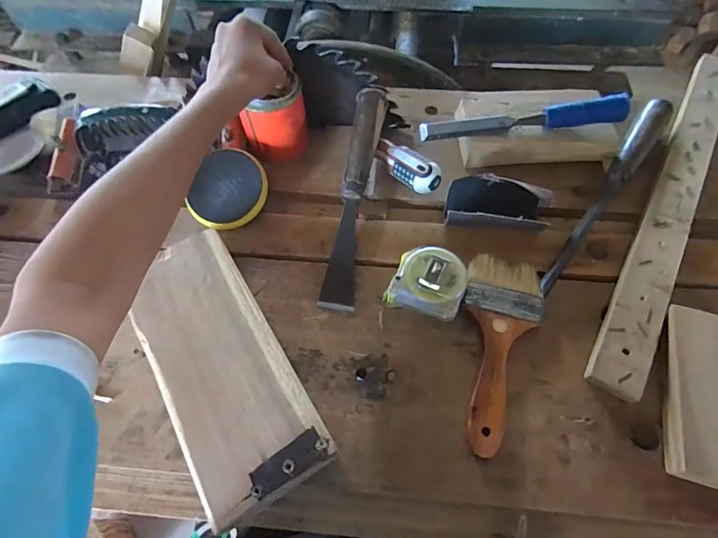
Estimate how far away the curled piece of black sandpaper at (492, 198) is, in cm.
41.9
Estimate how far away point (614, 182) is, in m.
0.420
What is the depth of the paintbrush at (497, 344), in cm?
36.1
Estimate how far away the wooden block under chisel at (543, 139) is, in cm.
46.8
